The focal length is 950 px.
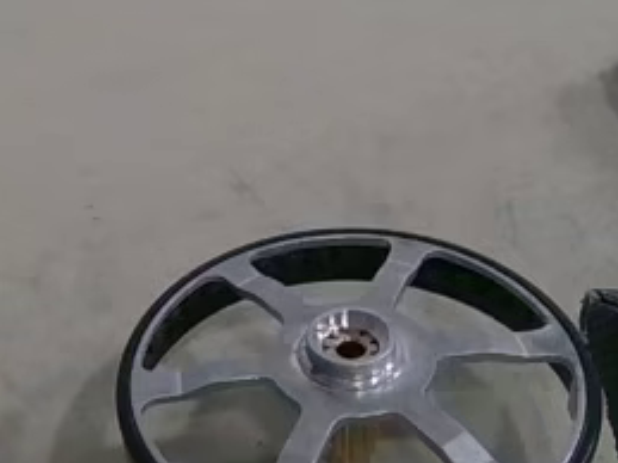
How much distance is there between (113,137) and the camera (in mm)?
279

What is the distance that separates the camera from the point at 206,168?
0.264m

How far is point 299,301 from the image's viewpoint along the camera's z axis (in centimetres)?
16.8

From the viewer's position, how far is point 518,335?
16.5 centimetres

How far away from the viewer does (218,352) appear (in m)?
0.189

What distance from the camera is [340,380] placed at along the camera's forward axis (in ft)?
0.493

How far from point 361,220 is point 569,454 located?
111 mm

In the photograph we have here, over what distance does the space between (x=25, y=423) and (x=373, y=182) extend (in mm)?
116

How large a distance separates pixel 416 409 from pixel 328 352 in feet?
0.057

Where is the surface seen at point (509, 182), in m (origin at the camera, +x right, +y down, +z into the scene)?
(0.052, -0.013, 0.255)

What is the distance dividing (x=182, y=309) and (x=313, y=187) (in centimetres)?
9.3

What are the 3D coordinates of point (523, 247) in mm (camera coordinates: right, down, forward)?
(51, 4, 232)

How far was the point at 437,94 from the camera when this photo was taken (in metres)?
0.296

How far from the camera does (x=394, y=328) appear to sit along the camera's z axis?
0.157 meters

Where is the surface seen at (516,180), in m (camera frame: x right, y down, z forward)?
(0.054, -0.013, 0.256)

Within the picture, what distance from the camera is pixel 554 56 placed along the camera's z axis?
0.314m
